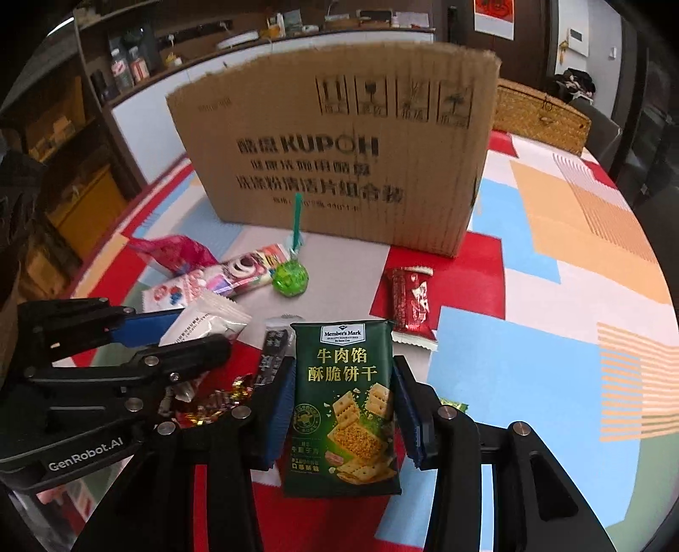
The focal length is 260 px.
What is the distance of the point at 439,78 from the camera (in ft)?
0.281

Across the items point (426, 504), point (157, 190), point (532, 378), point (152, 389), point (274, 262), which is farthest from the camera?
point (157, 190)

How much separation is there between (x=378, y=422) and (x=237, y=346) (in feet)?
0.387

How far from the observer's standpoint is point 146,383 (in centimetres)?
7.5

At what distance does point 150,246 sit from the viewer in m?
0.153

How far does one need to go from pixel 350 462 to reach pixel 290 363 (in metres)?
0.049

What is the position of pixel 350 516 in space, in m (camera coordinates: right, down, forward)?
(0.004, 0.123, 0.104)

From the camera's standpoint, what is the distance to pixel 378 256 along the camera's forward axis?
201 millimetres

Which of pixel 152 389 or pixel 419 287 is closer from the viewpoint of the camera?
pixel 152 389

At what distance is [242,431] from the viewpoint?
67 millimetres

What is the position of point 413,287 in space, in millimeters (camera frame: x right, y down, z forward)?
(43, -3, 160)

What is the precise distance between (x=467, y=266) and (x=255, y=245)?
0.595 ft

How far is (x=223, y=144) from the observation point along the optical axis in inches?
6.25

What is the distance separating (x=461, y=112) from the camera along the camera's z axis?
0.097 m

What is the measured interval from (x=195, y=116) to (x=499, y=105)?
0.466 meters

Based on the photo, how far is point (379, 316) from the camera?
173mm
